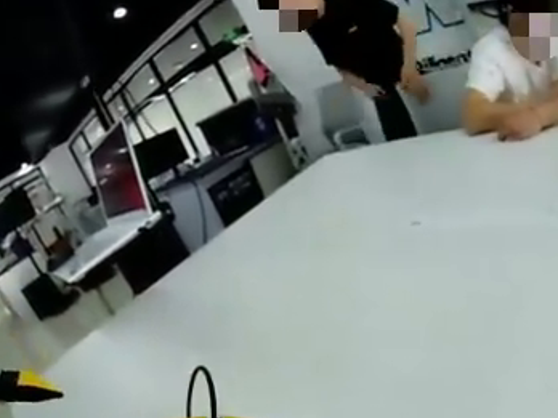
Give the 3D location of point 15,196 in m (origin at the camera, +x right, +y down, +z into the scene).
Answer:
(-2.850, -0.234, 2.906)

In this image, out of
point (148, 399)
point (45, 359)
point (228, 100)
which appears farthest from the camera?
point (228, 100)

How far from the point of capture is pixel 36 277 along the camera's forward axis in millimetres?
3027

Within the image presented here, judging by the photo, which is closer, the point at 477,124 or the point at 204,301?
the point at 204,301

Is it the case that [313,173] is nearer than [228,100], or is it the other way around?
[313,173]

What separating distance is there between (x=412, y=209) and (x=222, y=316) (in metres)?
0.351

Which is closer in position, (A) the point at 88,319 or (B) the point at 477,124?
(B) the point at 477,124

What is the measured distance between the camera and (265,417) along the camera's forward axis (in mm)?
255

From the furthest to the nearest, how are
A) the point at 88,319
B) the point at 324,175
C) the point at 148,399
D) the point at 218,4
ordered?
the point at 218,4
the point at 88,319
the point at 324,175
the point at 148,399

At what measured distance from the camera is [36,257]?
10.363 feet

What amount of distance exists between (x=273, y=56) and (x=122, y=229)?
212.7cm

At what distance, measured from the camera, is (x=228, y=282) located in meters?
0.541

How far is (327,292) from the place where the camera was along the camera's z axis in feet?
1.353

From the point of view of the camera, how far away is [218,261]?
2.102 feet

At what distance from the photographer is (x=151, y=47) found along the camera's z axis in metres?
3.599

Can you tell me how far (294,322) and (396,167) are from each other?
0.531 m

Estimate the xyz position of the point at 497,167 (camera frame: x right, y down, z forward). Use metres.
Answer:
(0.425, -0.092, 0.553)

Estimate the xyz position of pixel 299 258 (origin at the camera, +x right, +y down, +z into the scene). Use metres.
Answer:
(0.032, 0.077, 0.527)

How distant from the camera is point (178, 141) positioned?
9.550ft

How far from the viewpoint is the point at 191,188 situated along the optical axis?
2.149m

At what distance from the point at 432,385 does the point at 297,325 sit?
0.178 m

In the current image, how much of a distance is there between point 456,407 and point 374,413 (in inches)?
2.61

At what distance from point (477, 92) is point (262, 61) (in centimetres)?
198.0
